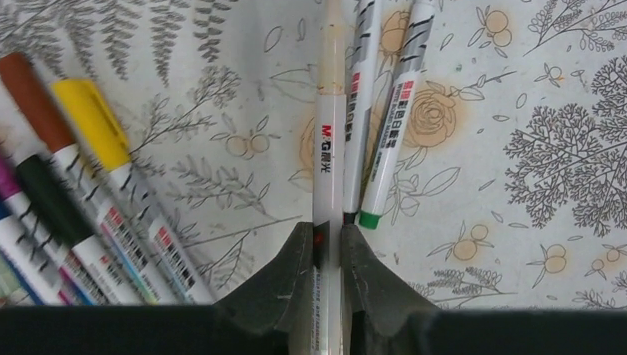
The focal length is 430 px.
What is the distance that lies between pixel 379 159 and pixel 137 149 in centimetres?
10.8

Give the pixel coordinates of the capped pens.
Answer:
(53, 208)

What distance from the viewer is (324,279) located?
0.138m

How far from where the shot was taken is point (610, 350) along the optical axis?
31 mm

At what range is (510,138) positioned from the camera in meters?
0.199

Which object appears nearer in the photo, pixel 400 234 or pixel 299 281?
pixel 299 281

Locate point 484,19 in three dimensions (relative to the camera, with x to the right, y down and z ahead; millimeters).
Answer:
(76, -71, 190)

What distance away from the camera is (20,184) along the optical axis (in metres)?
0.188

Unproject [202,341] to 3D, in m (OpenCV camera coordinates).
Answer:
(-0.009, 0.014, 0.036)

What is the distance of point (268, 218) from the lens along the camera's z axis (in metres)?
0.202

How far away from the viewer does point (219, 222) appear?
0.202m

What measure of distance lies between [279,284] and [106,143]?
0.420 feet

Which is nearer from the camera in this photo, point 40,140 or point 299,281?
point 299,281

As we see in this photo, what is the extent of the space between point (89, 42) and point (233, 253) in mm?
111

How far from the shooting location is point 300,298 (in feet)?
0.293

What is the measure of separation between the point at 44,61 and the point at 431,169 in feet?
0.580

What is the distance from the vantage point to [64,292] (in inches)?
7.54

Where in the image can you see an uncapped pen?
(330,137)
